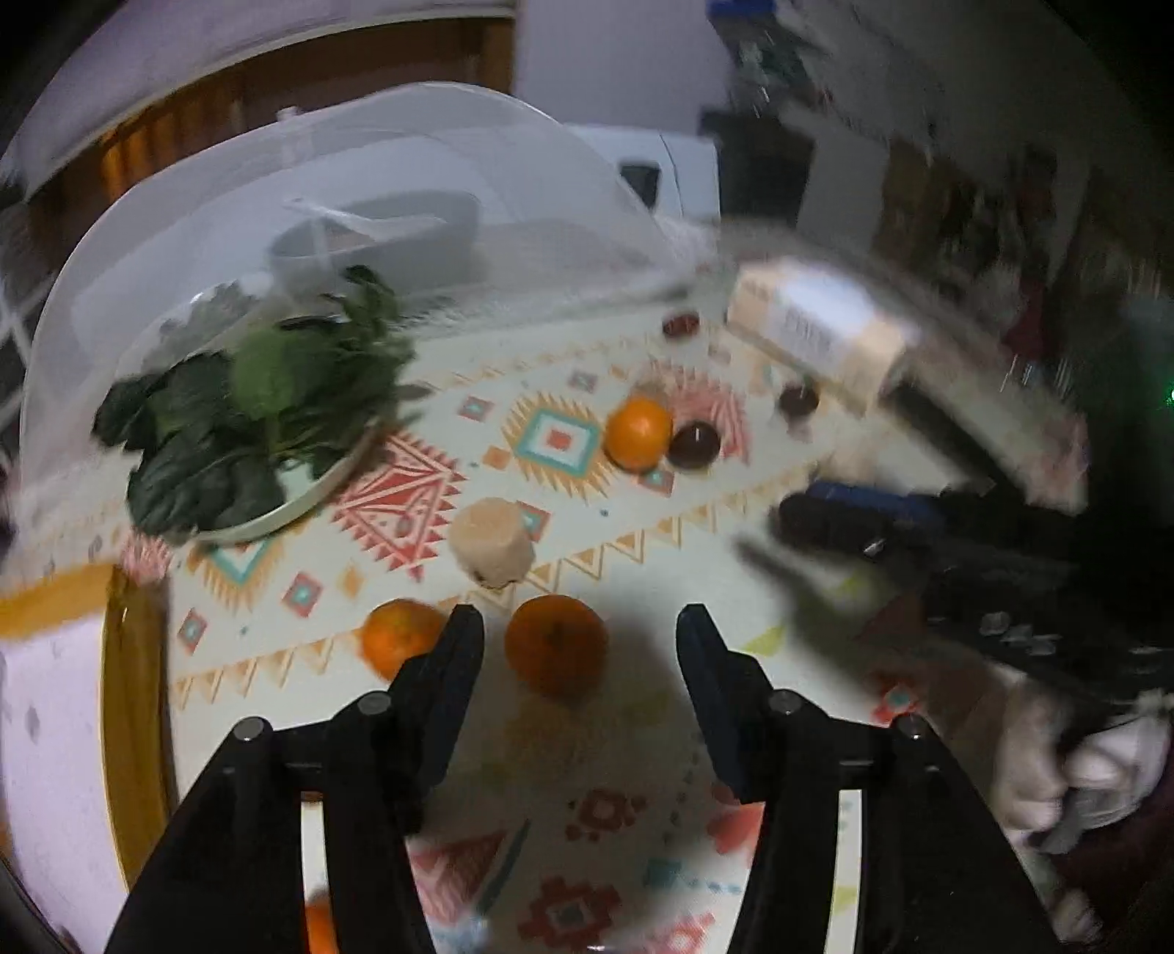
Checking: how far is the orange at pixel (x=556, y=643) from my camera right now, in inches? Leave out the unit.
5.6
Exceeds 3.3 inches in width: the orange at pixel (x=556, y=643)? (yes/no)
no
